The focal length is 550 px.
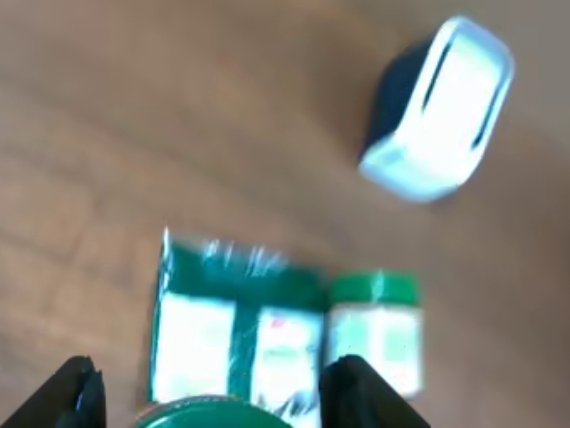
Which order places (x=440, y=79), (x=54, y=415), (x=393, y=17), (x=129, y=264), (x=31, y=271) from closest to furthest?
(x=54, y=415)
(x=31, y=271)
(x=129, y=264)
(x=440, y=79)
(x=393, y=17)

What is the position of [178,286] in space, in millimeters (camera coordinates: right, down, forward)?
(-76, 51, 380)

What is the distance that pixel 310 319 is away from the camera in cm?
43.0

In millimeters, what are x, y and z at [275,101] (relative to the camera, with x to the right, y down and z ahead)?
(-9, -99, 479)

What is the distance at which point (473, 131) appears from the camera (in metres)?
0.503

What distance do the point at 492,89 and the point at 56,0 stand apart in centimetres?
37.9

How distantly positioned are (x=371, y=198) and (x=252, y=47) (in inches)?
6.94

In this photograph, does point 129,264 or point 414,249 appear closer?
point 129,264

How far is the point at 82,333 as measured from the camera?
34.1 centimetres

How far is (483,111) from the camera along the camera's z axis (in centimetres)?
50.7

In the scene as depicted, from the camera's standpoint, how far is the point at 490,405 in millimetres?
551

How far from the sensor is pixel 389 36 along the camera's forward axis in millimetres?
552

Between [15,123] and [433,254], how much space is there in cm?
39.7

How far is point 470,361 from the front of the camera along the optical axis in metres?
0.548

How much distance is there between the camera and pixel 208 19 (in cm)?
45.6

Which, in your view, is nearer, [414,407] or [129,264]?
[129,264]

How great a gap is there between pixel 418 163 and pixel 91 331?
0.974 feet

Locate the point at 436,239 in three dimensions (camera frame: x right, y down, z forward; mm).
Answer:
(147, 24, 560)

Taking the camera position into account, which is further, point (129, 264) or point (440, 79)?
point (440, 79)

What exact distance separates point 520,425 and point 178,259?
39.6cm

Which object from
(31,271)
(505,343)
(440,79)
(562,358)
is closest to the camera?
(31,271)

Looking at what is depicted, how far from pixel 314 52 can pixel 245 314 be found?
0.262 metres

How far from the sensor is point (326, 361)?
423 mm
